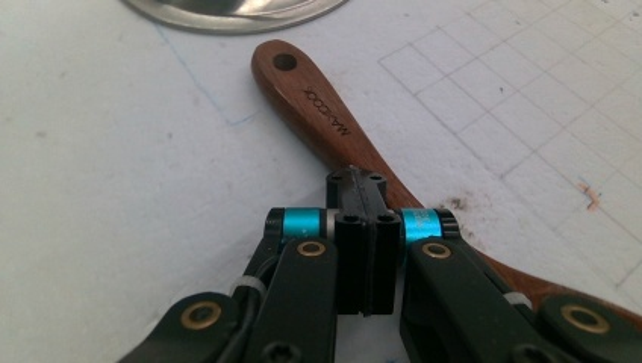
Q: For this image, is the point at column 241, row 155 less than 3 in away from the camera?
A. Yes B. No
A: B
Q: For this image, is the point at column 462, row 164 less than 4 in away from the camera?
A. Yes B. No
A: B
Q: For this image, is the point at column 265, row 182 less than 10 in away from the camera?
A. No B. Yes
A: B
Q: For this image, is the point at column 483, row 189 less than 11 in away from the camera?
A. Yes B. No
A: A
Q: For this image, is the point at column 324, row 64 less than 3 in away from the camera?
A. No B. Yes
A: A
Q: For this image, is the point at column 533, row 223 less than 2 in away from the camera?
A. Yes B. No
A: B
